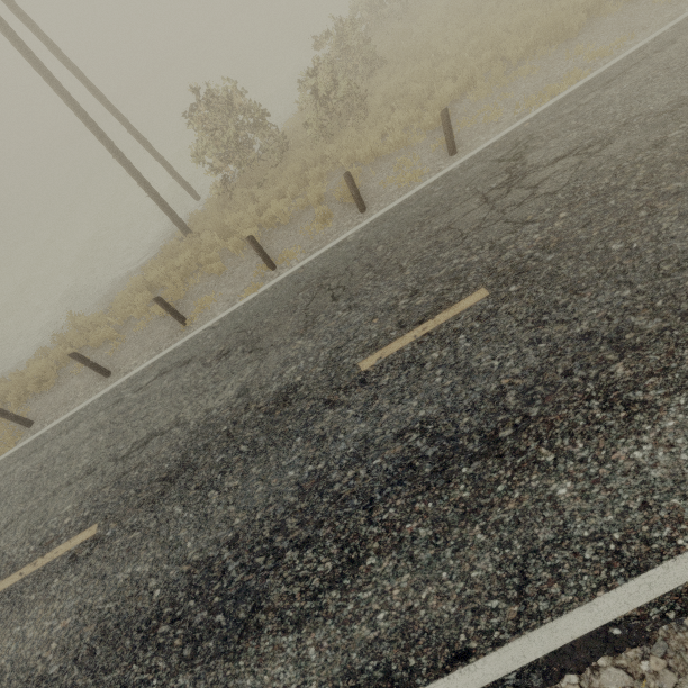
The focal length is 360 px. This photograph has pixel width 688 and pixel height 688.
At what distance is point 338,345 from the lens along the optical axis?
606cm

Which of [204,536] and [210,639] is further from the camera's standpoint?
[204,536]

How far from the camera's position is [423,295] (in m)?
5.91

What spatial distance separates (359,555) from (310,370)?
285cm

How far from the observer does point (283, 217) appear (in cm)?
984

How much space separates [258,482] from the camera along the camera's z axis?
5188 millimetres

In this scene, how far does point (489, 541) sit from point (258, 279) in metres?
7.34

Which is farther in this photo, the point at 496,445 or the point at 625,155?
the point at 625,155

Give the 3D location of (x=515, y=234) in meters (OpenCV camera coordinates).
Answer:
(2.78, -1.77, 5.82)

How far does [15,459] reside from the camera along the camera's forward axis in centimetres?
858

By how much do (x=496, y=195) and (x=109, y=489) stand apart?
8.79 meters

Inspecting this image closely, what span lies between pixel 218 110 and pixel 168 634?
12.3 metres

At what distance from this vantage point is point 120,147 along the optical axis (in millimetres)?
33731

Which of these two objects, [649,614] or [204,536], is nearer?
[649,614]

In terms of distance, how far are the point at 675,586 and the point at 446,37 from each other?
53.3 feet

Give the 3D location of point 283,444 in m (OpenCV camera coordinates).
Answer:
(-0.90, 1.50, 5.38)

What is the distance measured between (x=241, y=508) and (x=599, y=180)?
742cm

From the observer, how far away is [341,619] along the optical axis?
383 cm

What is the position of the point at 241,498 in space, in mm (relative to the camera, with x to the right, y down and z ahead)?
(-1472, 2218, 5157)

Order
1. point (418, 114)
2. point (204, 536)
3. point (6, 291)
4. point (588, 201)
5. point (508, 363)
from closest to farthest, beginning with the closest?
point (508, 363)
point (204, 536)
point (588, 201)
point (418, 114)
point (6, 291)

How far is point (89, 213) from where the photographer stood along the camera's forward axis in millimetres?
23325

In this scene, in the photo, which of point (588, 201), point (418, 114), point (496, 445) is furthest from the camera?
point (418, 114)

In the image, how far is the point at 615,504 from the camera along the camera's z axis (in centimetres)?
343
